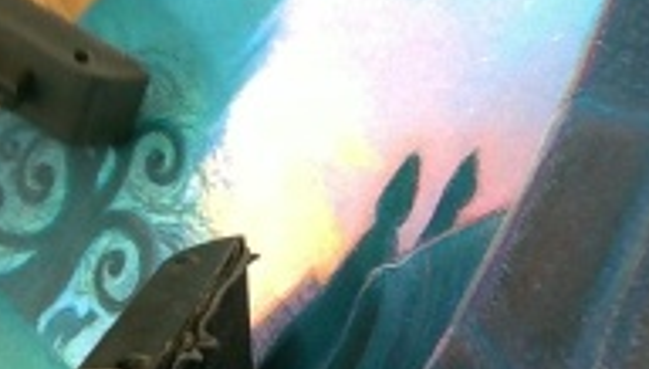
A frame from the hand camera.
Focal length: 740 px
1. So how much further back is the spot at (x=65, y=1) than the spot at (x=35, y=140), then? No need to be exact.
89 mm
2. From where this photo was taken, how far away is the spot at (x=366, y=82)? No need to be exact.
136 mm
3. The spot at (x=197, y=154) — depth? No need to be exact.
150 mm
4. What is the depth value of the spot at (x=86, y=66)? No need to be exact.
136 mm
5. In the actual world, the spot at (x=86, y=66) is how far from the spot at (x=35, y=140)? No need to be exact.
45 mm
6. At what distance from the camera does the spot at (x=248, y=123) appear? No need to be exact.
147 mm
